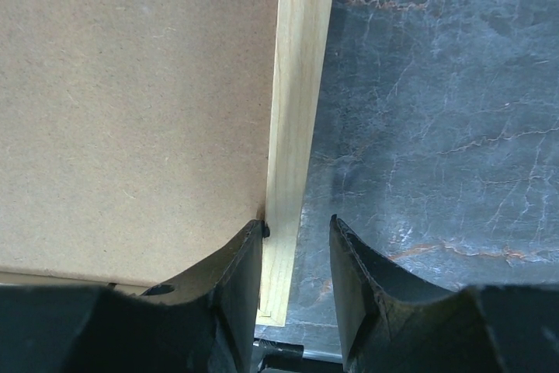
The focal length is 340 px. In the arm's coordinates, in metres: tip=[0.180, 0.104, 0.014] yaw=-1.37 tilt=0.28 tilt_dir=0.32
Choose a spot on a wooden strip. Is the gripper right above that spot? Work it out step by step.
Wooden strip: pixel (302, 19)
Going straight down, the gripper lands at: (296, 219)
Error right in the picture ≈ 0.002 m
Error up in the picture ≈ 0.082 m
Picture right, in the arm's axes = (cos(yaw), sin(yaw)) = (cos(-1.37), sin(-1.37)) = (0.199, -0.980)
Picture up, in the arm's axes = (-sin(yaw), cos(yaw)) = (0.980, 0.199)
Move = error right * picture right + error up * picture up = 0.002 * (0.199, -0.980) + 0.082 * (0.980, 0.199) = (0.081, 0.014) m
New position = tip + move = (0.180, 0.104) + (0.081, 0.014) = (0.261, 0.118) m
Length of the move = sqrt(0.081^2 + 0.014^2) = 0.082 m
Lined up (within 0.02 m)? 0.082 >= 0.02, so no
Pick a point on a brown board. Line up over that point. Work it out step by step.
Brown board: pixel (121, 85)
Going straight down, the gripper lands at: (296, 219)
Error right in the picture ≈ -0.063 m
Error up in the picture ≈ 0.061 m
Picture right, in the arm's axes = (cos(yaw), sin(yaw)) = (cos(-1.37), sin(-1.37)) = (0.199, -0.980)
Picture up, in the arm's axes = (-sin(yaw), cos(yaw)) = (0.980, 0.199)
Move = error right * picture right + error up * picture up = -0.063 * (0.199, -0.980) + 0.061 * (0.980, 0.199) = (0.047, 0.074) m
New position = tip + move = (0.180, 0.104) + (0.047, 0.074) = (0.227, 0.178) m
Length of the move = sqrt(0.047^2 + 0.074^2) = 0.088 m
Lined up before the move (within 0.02 m)? 0.088 >= 0.02, so no
